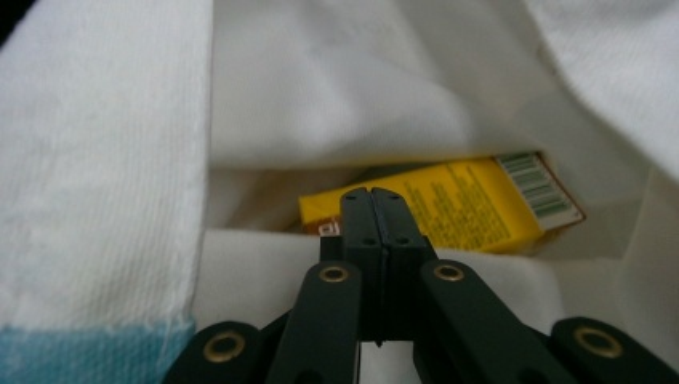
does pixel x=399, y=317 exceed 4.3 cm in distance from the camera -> yes
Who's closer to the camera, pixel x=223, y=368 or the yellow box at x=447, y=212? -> pixel x=223, y=368
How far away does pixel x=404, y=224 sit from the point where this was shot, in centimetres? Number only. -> 8.5
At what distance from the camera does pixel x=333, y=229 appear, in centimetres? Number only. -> 10.4
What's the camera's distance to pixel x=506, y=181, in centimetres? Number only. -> 13.8
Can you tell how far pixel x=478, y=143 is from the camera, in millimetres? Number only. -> 142
